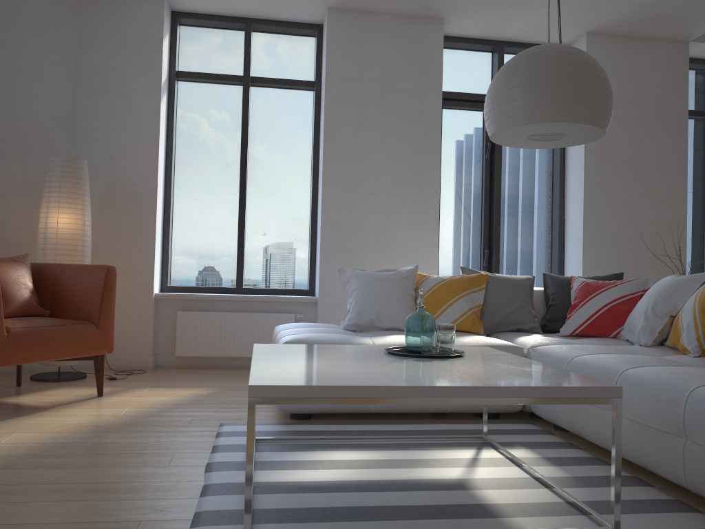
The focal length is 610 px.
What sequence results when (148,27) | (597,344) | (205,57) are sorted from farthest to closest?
1. (205,57)
2. (148,27)
3. (597,344)

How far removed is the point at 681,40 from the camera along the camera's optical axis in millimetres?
5511

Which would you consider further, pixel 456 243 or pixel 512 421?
pixel 456 243

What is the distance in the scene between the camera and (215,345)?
193 inches

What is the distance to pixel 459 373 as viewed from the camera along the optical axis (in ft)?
6.46

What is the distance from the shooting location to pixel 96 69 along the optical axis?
188 inches

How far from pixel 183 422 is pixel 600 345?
230 cm

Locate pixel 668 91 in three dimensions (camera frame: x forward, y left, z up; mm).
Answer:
(5496, -2848, 1559)

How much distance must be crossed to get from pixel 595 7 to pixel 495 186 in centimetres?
164

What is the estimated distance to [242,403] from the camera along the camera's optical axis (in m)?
3.60

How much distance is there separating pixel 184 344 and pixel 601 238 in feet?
12.0

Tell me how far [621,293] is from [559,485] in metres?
1.89

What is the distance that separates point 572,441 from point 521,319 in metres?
1.15

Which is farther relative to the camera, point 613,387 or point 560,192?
point 560,192

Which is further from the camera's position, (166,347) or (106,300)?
(166,347)

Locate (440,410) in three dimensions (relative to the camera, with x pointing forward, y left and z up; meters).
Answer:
(3.25, -0.47, -0.78)

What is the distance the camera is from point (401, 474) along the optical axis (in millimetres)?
2293

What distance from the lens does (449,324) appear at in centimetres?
260

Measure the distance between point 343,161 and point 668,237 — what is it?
299cm

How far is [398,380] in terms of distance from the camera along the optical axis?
179cm

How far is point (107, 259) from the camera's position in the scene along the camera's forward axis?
475cm

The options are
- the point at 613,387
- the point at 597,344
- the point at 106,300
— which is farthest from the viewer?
the point at 106,300

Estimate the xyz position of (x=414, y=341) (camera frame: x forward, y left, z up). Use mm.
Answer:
(2544, -260, -323)
